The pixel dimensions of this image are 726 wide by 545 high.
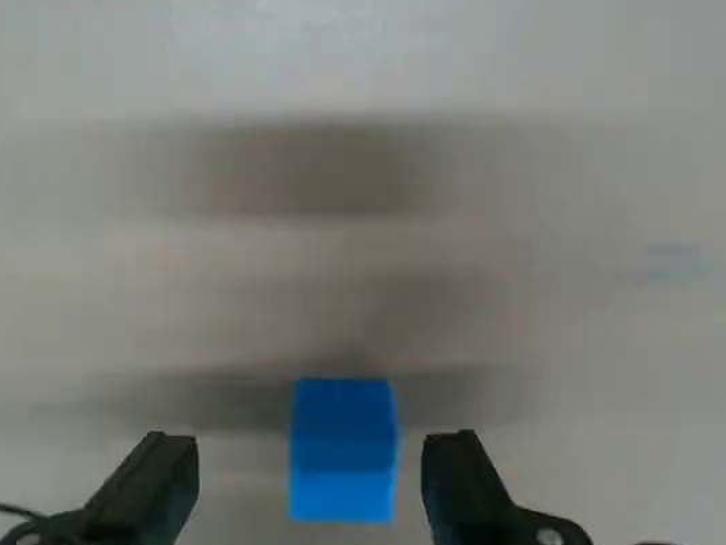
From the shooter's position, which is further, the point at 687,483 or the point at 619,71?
the point at 687,483

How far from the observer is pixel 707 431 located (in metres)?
0.21

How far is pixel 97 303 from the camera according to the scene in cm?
18.2

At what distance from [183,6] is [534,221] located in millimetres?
128

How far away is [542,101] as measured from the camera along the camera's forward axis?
16.5cm

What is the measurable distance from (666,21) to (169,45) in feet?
0.48

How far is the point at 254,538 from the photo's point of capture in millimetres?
225

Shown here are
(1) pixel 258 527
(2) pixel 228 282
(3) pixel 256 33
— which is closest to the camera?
(3) pixel 256 33

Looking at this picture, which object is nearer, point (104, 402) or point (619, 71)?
point (619, 71)

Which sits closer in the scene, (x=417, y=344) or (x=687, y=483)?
(x=417, y=344)

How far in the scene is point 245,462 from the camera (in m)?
0.21

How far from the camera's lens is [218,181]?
0.554ft

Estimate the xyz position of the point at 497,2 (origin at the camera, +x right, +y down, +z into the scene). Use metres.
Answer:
(0.039, -0.079, 0.154)

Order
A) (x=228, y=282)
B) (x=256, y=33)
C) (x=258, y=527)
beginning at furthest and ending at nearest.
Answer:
(x=258, y=527), (x=228, y=282), (x=256, y=33)

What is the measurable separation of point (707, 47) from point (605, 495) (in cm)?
17.4

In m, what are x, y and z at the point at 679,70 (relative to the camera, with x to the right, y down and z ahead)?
(0.097, -0.062, 0.164)

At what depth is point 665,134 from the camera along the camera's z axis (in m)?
0.17

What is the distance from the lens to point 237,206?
17.2cm

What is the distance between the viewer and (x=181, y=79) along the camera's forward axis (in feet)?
0.52

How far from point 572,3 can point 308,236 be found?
106mm

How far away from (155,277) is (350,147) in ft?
0.26

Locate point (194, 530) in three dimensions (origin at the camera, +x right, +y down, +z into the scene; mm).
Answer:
(-73, 111, 222)

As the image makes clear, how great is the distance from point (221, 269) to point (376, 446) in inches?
3.08
